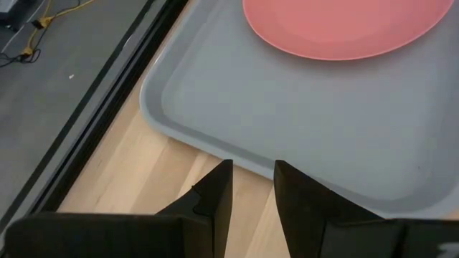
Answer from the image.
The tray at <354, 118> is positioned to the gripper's right.
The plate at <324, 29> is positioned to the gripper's right.
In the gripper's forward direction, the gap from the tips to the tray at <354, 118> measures 15 cm.
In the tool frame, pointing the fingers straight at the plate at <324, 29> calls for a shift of 11 cm to the right and 8 cm up.
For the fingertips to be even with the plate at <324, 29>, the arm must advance 23 cm.
